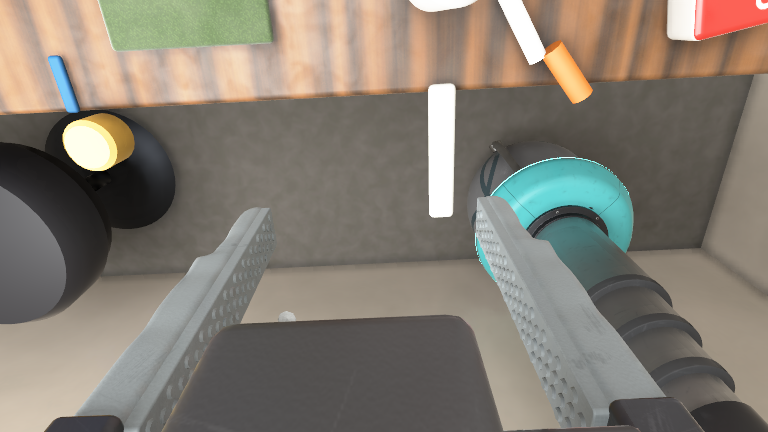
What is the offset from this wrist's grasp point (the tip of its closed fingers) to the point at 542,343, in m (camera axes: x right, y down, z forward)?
(0.041, 0.028, -0.070)

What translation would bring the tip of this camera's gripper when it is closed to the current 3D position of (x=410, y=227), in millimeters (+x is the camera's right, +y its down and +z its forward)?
(90, 35, 1196)

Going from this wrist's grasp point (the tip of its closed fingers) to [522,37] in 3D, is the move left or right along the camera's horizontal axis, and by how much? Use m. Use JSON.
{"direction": "right", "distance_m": 0.145}

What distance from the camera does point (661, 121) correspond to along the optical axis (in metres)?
1.223

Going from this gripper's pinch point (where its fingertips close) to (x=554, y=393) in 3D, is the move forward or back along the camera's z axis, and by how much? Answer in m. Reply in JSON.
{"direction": "back", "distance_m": 0.077}

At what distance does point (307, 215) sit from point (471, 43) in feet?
3.208

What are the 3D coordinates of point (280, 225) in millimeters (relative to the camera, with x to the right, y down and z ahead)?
(-336, 31, 1358)

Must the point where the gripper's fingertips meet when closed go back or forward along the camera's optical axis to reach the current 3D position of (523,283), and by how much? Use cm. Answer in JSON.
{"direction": "back", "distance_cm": 5.8}

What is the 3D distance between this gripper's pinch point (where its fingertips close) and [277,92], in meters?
0.346

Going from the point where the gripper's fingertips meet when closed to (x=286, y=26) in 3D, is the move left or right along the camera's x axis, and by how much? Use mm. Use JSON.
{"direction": "left", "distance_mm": 98}

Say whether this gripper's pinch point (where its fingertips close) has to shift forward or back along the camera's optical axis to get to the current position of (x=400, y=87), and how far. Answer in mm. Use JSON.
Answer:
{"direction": "forward", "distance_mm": 294}

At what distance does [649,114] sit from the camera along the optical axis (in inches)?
47.79

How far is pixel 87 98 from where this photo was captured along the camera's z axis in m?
0.466

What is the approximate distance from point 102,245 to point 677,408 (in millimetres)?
1094

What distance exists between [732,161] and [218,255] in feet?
5.194

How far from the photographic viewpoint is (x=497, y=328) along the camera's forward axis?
3.598ft

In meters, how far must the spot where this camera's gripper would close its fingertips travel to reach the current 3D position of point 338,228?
1.205

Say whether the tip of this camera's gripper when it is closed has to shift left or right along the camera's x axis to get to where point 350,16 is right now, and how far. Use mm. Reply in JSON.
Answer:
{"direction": "left", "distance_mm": 31}

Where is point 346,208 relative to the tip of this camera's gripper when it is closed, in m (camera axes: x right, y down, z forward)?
(-0.116, -0.026, 1.165)

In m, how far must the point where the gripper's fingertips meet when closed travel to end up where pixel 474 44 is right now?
0.346
